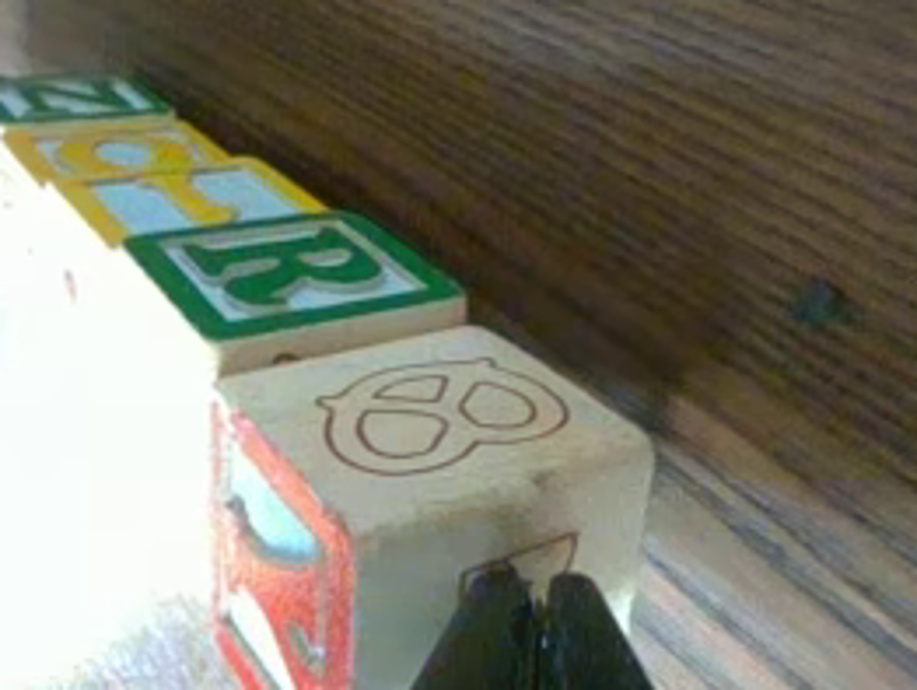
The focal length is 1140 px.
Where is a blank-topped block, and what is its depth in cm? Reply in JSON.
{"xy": [421, 460], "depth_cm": 10.0}
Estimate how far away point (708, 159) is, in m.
0.114
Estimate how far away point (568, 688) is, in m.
0.071
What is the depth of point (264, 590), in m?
0.105
